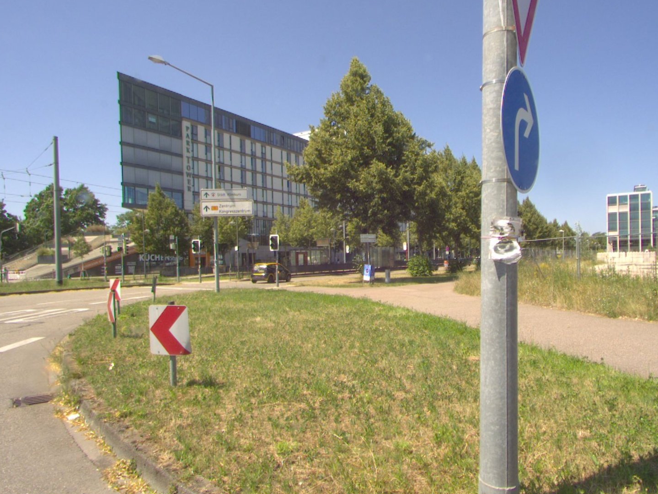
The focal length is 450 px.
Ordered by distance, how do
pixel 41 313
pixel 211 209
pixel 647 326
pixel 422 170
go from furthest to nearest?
pixel 422 170, pixel 211 209, pixel 41 313, pixel 647 326

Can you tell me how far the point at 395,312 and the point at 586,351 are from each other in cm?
558

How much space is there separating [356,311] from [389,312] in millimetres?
902

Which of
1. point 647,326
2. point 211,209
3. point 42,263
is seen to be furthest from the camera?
point 42,263

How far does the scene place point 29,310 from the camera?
49.9 feet

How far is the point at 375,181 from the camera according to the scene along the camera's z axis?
26.8 metres

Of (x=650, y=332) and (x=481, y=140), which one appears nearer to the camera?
(x=481, y=140)

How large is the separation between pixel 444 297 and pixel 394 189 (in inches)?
471

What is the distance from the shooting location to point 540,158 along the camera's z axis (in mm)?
2292

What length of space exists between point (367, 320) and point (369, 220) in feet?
58.7

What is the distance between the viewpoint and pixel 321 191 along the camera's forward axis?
3474 cm

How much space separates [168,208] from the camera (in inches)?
2318

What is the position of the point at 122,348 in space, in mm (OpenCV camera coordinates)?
(-3027, 1441, 6815)

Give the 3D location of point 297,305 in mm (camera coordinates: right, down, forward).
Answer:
(-959, 1785, 14264)

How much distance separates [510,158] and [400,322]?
7807mm

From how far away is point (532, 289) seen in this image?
43.0 ft

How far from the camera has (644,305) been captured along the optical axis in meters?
9.42

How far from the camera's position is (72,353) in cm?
700

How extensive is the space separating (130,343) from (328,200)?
22313mm

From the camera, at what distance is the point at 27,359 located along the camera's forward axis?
7.35 meters

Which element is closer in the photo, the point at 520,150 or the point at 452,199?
the point at 520,150

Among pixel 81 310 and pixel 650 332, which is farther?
pixel 81 310

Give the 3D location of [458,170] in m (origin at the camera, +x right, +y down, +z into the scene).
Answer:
(13.89, -7.81, 47.24)
